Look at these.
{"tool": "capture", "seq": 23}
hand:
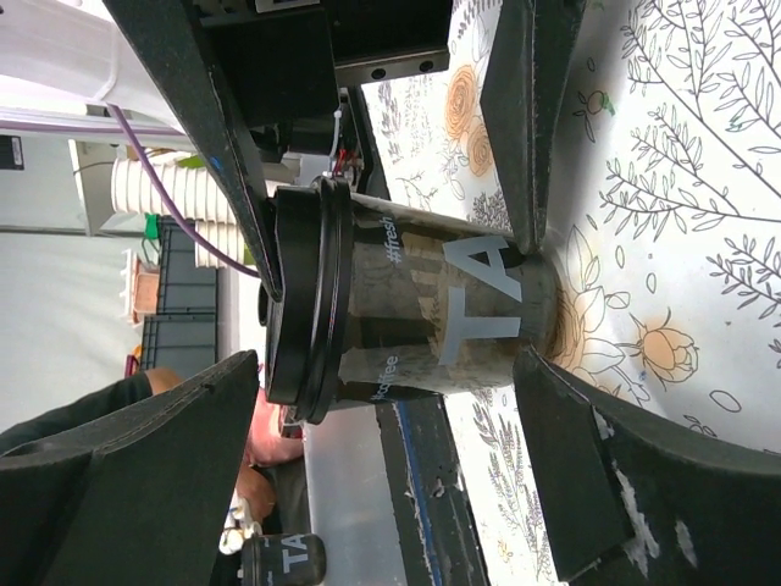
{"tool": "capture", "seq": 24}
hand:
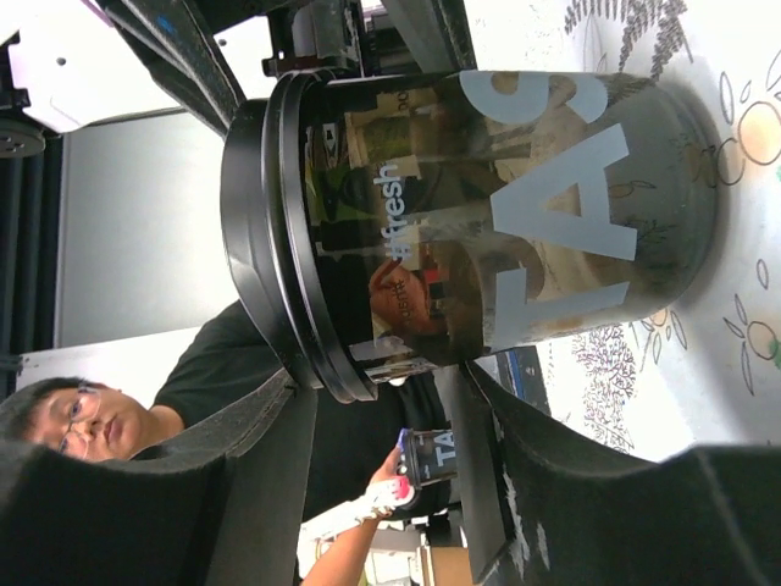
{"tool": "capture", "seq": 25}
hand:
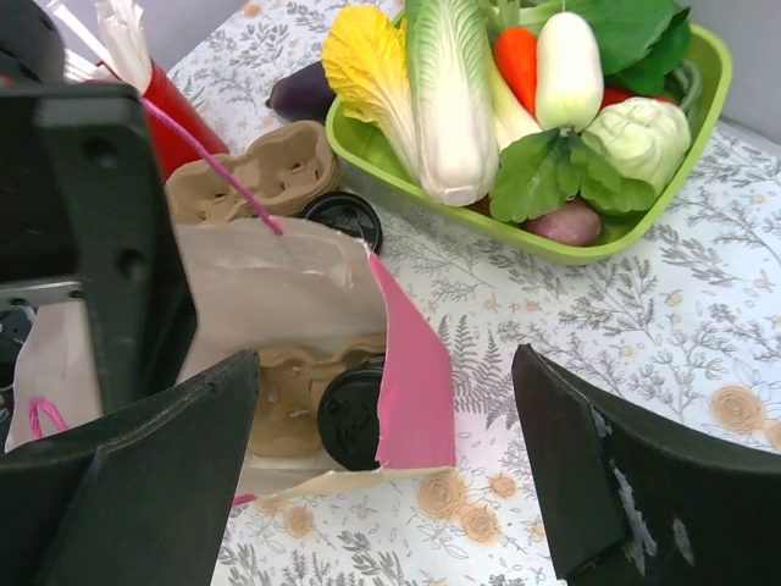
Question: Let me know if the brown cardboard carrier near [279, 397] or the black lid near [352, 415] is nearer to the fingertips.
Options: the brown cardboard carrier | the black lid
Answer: the black lid

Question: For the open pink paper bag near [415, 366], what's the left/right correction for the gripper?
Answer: right 1.5 cm

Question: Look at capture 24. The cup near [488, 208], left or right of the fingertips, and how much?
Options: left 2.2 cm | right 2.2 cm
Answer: right 2.2 cm

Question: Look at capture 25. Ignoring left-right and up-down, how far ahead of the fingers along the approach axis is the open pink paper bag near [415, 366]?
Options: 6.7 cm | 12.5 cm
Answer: 6.7 cm

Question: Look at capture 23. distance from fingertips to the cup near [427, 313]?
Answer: 2.0 cm

